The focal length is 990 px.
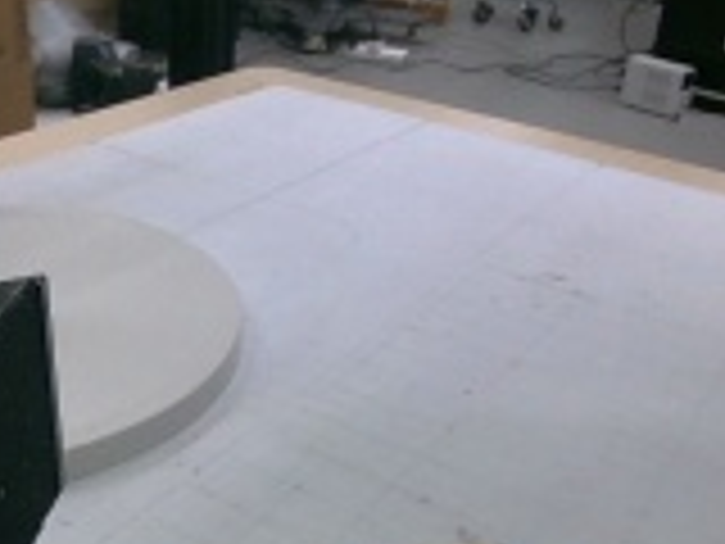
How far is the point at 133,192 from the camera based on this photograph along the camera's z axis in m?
0.525

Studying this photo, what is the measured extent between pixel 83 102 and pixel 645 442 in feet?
7.718

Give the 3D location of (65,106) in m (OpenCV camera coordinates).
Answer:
(-0.771, -0.429, 2.529)

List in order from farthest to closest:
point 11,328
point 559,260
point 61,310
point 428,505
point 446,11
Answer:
1. point 446,11
2. point 559,260
3. point 61,310
4. point 428,505
5. point 11,328

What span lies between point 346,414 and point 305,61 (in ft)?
10.019

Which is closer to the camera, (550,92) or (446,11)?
(550,92)

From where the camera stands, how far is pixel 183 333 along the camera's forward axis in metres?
0.371

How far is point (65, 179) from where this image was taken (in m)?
0.534

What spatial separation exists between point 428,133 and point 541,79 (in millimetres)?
2793

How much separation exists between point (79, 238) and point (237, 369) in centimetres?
11.6

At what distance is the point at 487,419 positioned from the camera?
14.06 inches

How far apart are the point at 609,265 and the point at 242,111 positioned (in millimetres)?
296

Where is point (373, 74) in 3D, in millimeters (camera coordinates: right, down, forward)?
(34, -637, 3198)

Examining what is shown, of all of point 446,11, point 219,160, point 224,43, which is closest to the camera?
point 219,160

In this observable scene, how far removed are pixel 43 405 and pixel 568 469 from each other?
0.266 m

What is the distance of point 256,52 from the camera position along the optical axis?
336.5cm

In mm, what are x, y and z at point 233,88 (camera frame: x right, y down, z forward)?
(-102, -143, 769)

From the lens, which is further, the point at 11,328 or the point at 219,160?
the point at 219,160

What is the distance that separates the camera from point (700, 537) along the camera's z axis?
0.309m

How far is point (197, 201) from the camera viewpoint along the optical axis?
20.45 inches

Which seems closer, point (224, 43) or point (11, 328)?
point (11, 328)

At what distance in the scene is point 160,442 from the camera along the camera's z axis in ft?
1.069

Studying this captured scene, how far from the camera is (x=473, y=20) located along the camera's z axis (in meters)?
4.013
